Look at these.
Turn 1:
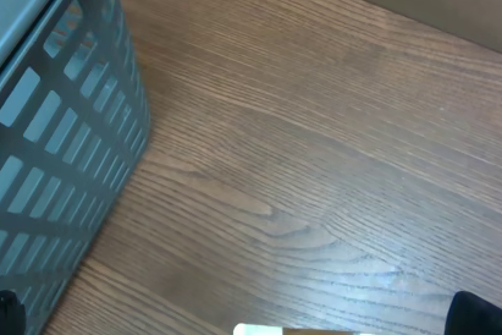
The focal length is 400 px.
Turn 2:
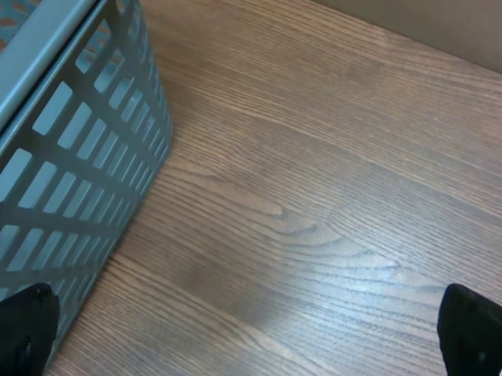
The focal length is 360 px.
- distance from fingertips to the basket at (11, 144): 4.2 inches
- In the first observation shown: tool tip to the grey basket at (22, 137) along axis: 3.9 inches
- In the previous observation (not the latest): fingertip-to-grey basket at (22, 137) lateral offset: 3.7 inches to the left
